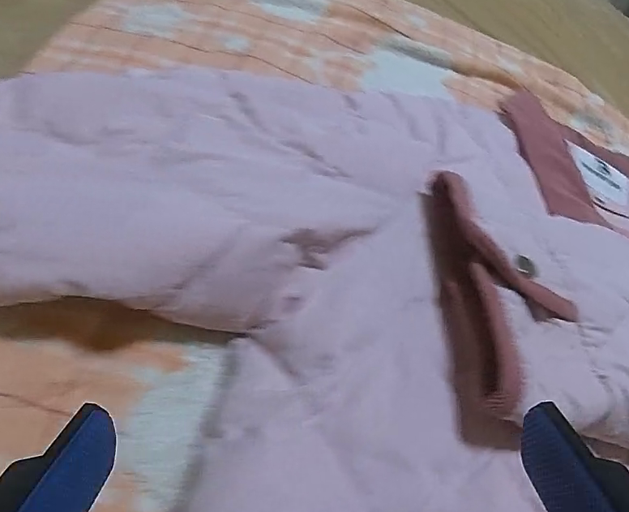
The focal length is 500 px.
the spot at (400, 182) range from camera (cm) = 29.3
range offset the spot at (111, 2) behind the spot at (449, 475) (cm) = 19.8
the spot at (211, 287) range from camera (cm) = 20.4
